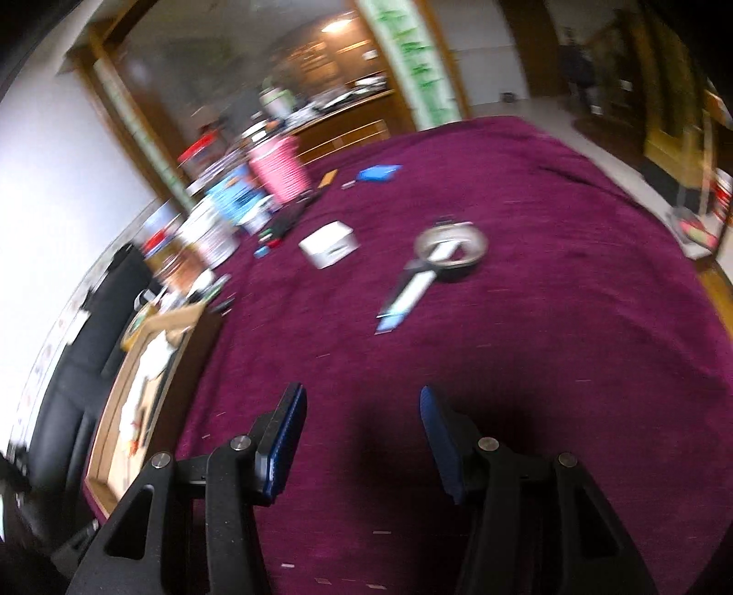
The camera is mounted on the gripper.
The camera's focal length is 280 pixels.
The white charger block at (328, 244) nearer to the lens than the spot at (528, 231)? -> No.
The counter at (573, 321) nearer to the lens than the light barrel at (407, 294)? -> Yes.
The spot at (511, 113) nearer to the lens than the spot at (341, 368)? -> No.
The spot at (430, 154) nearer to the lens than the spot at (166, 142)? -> Yes.
